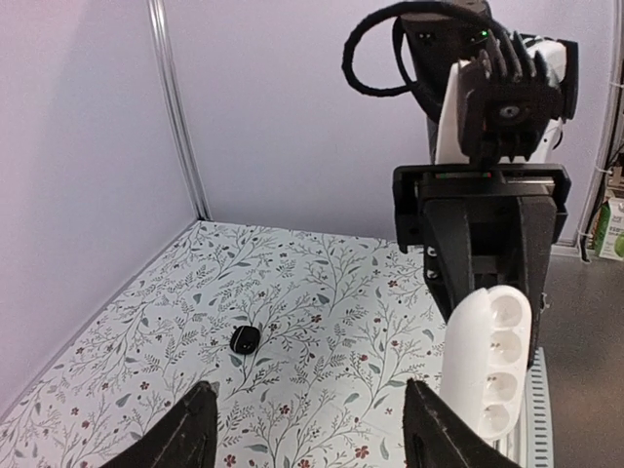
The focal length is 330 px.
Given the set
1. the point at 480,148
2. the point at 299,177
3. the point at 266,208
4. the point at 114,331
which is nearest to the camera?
the point at 480,148

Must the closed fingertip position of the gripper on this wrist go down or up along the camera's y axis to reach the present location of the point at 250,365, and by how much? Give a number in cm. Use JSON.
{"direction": "down", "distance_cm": 16.0}

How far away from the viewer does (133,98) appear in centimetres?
67.2

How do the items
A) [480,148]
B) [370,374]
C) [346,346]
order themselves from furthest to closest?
[346,346] → [370,374] → [480,148]

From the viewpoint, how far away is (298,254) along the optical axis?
726mm

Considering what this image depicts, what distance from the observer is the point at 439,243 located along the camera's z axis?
14.3cm

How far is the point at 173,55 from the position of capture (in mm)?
734

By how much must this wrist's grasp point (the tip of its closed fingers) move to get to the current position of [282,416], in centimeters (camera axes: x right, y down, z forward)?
(-3.7, 20.3, 31.1)

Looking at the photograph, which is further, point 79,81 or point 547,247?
point 79,81

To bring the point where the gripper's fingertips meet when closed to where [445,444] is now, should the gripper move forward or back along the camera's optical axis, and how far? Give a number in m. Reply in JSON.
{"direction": "back", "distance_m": 0.033}

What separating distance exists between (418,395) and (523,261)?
0.084 m

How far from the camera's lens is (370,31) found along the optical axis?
569 millimetres

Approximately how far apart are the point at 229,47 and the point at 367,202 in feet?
1.603

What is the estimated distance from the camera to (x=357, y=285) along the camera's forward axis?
622mm

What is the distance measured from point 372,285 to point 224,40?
0.632 m

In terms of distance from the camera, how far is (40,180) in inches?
18.99

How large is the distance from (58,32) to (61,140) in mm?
224

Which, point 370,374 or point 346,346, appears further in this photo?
point 346,346

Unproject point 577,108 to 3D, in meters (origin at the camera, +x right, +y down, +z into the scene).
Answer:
(0.532, -0.239, 0.481)

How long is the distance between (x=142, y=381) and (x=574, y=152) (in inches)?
36.33

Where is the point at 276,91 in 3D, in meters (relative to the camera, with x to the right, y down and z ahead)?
(-0.073, -0.311, 0.703)

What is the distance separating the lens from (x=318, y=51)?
622 mm

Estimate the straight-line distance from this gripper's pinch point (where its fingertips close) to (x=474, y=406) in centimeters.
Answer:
5.9

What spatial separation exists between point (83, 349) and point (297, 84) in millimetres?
708

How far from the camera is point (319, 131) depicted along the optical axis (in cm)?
71.9

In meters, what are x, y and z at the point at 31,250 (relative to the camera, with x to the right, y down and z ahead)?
(-0.521, 0.039, 0.475)
